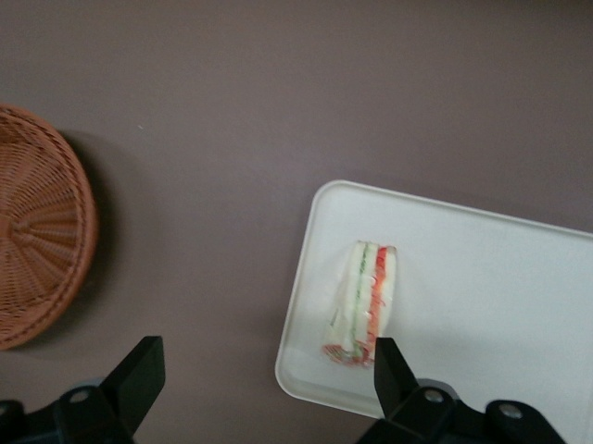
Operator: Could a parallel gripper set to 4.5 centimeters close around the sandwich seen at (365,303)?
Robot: No
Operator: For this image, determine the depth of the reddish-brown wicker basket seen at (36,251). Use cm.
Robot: 45.0 centimeters
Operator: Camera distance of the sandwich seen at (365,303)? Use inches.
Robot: 15.8 inches
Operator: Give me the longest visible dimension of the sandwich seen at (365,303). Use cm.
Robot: 14.6 centimeters
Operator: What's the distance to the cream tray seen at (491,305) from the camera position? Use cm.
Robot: 41.7 centimeters
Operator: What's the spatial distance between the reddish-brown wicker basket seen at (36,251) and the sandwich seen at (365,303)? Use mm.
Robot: 411 millimeters
